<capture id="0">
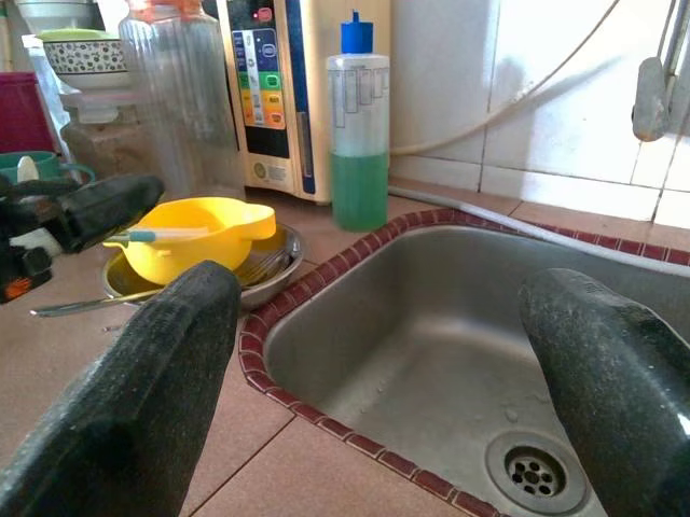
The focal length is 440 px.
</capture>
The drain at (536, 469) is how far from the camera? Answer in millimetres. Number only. 382
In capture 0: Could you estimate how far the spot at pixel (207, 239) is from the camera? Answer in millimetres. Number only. 315
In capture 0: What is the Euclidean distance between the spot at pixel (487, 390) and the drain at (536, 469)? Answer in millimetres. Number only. 86
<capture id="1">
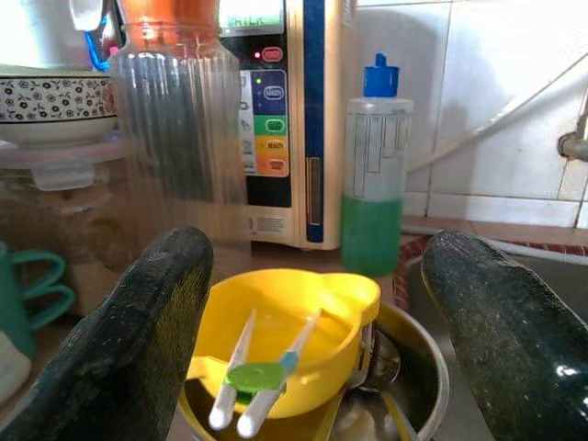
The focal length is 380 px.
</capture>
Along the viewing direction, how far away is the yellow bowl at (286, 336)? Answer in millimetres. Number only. 248
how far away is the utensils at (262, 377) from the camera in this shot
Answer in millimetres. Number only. 153
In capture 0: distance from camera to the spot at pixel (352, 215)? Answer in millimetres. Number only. 441
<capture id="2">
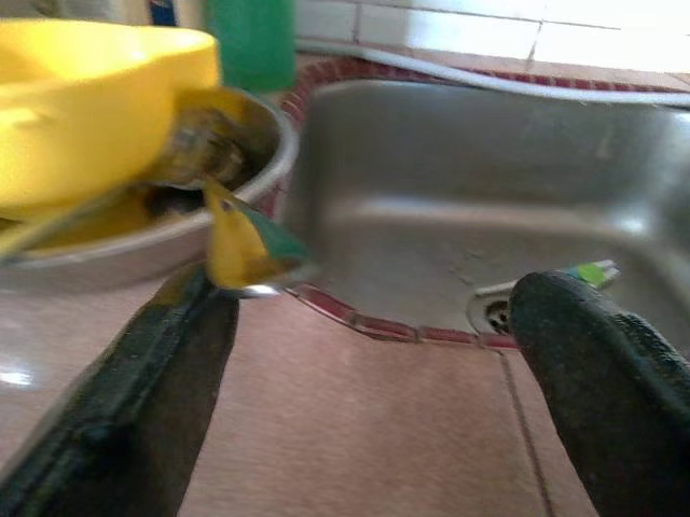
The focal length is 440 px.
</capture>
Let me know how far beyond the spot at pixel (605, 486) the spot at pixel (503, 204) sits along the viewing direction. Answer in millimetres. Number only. 391
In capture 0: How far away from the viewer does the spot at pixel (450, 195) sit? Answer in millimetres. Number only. 533
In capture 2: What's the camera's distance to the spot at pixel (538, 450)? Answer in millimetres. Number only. 111
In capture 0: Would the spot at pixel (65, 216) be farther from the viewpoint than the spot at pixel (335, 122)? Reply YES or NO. NO
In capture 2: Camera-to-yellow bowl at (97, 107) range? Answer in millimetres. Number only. 136
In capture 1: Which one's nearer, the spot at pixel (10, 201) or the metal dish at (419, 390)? metal dish at (419, 390)
